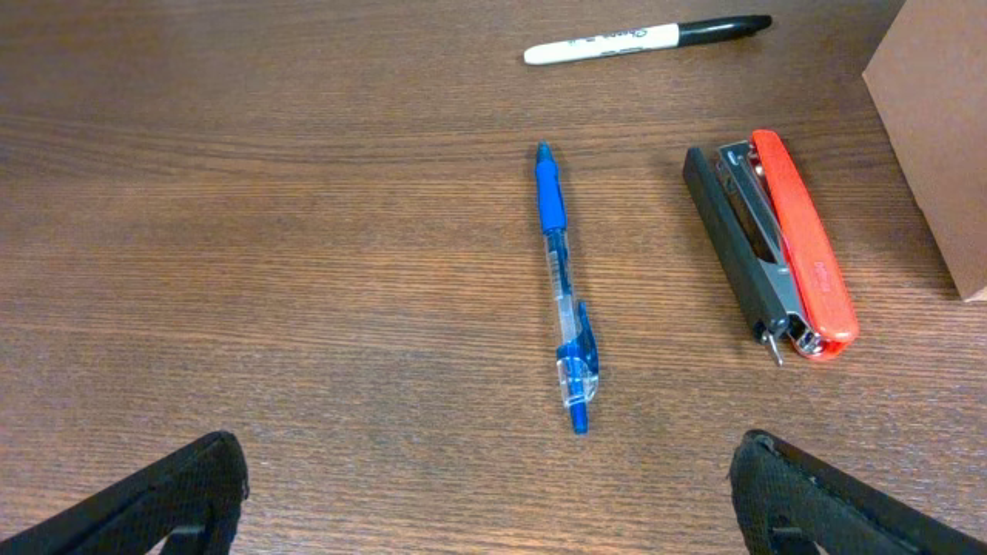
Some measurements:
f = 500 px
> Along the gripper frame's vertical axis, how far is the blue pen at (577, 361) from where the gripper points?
down: 4.1 centimeters
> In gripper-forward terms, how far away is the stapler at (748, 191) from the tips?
roughly 13.3 centimeters
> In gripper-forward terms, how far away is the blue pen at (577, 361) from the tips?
roughly 8.8 centimeters
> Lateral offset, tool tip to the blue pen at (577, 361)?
right: 3.2 centimeters
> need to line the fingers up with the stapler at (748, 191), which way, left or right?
right
